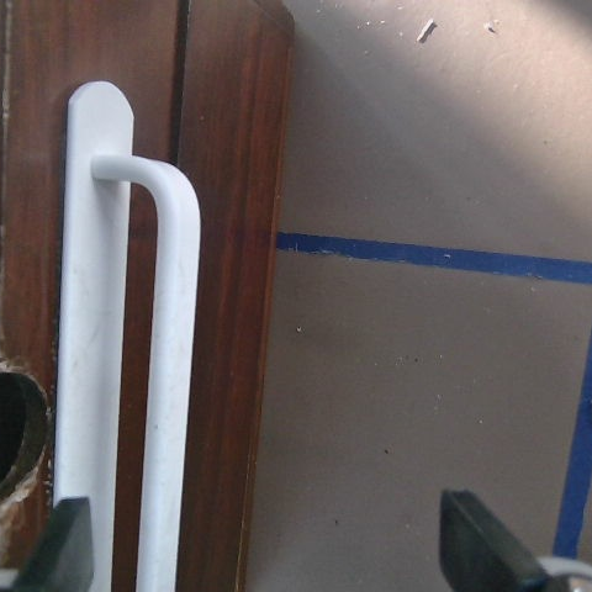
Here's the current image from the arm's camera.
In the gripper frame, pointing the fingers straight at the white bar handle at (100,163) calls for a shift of 4.6 centimetres to the left and 9.6 centimetres up.
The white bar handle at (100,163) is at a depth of 16.5 centimetres.
